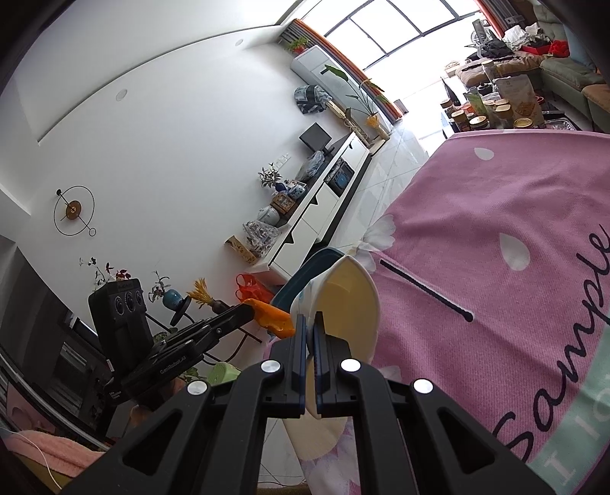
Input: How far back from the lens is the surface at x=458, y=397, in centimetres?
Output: 10.3 centimetres from the camera.
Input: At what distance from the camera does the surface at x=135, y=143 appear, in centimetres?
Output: The camera is 141.2 centimetres from the surface at x=135, y=143.
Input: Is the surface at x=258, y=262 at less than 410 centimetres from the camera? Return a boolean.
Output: true
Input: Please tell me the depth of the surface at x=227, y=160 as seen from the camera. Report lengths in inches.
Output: 74.7 inches, roughly.
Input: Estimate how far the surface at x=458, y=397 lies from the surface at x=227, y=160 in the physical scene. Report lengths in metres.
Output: It comes to 2.218 metres.
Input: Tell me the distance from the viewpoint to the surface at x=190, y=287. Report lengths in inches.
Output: Estimated at 64.2 inches.
